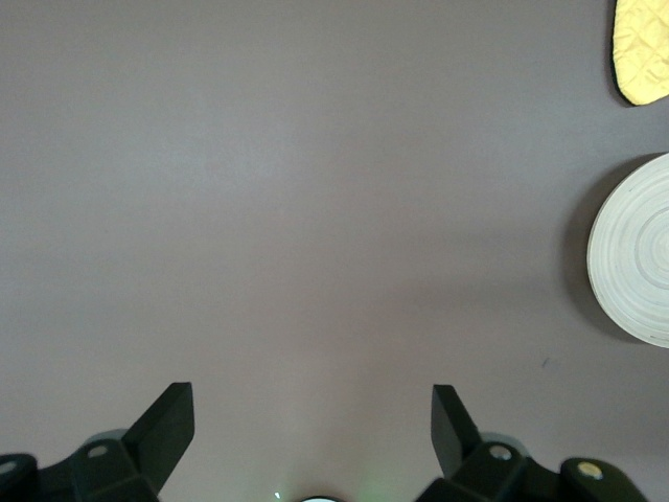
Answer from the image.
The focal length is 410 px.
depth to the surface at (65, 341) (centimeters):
69
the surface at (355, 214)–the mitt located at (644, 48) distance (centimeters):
47
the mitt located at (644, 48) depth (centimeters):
57
